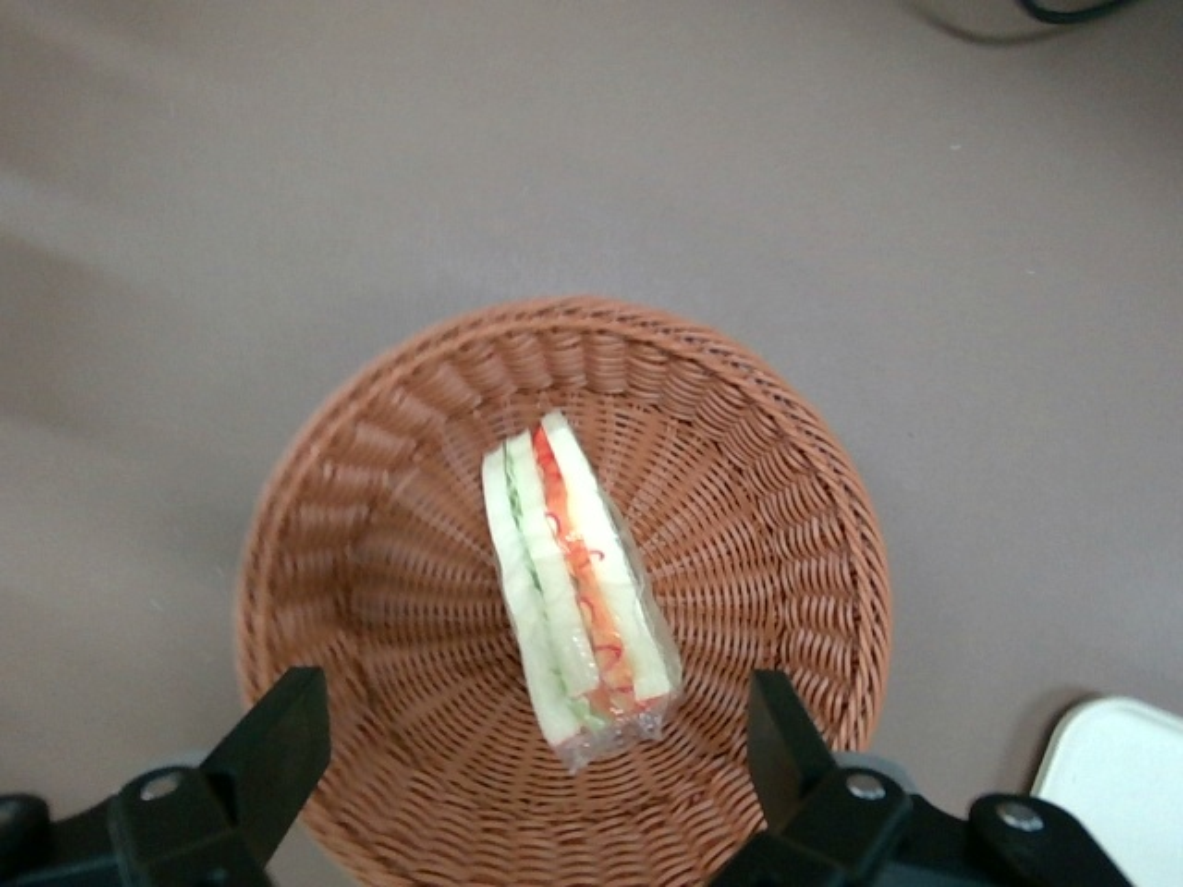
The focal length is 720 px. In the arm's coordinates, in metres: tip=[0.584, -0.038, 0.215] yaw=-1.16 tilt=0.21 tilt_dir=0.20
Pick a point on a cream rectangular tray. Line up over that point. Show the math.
Cream rectangular tray: pixel (1117, 778)
Where the gripper would land: (550, 604)
Offset right in the image ≈ 0.303 m
Offset up in the image ≈ -0.118 m
Image right, in the arm's axes = (cos(yaw), sin(yaw)) = (cos(-1.16), sin(-1.16)) = (0.399, -0.917)
Image up, in the arm's axes = (-sin(yaw), cos(yaw)) = (0.917, 0.399)
Move = offset right × image right + offset up × image up = 0.303 × (0.399, -0.917) + (-0.118) × (0.917, 0.399) = (0.013, -0.325) m
New position = tip + move = (0.584, -0.038) + (0.013, -0.325) = (0.597, -0.363) m
Distance to move = √(0.013² + (-0.325)²) = 0.325 m
Lined up before moving (within 0.02 m)? 0.325 ≥ 0.02, so no
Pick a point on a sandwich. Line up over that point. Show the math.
Sandwich: pixel (573, 594)
Where the gripper would land: (550, 604)
Offset right in the image ≈ 0.008 m
Offset up in the image ≈ 0.004 m
Image right, in the arm's axes = (cos(yaw), sin(yaw)) = (cos(-1.16), sin(-1.16)) = (0.399, -0.917)
Image up, in the arm's axes = (-sin(yaw), cos(yaw)) = (0.917, 0.399)
Move = offset right × image right + offset up × image up = 0.008 × (0.399, -0.917) + 0.004 × (0.917, 0.399) = (0.007, -0.006) m
New position = tip + move = (0.584, -0.038) + (0.007, -0.006) = (0.591, -0.044) m
Distance to move = √(0.007² + (-0.006)²) = 0.009 m
Lined up before moving (within 0.02 m)? 0.009 < 0.02, so yes
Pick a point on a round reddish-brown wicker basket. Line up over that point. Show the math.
Round reddish-brown wicker basket: pixel (368, 498)
Where the gripper would land: (550, 604)
Offset right in the image ≈ -0.090 m
Offset up in the image ≈ 0.038 m
Image right, in the arm's axes = (cos(yaw), sin(yaw)) = (cos(-1.16), sin(-1.16)) = (0.399, -0.917)
Image up, in the arm's axes = (-sin(yaw), cos(yaw)) = (0.917, 0.399)
Move = offset right × image right + offset up × image up = -0.090 × (0.399, -0.917) + 0.038 × (0.917, 0.399) = (-0.001, 0.098) m
New position = tip + move = (0.584, -0.038) + (-0.001, 0.098) = (0.583, 0.060) m
Distance to move = √((-0.001)² + 0.098²) = 0.098 m
Lined up before moving (within 0.02 m)? 0.098 ≥ 0.02, so no
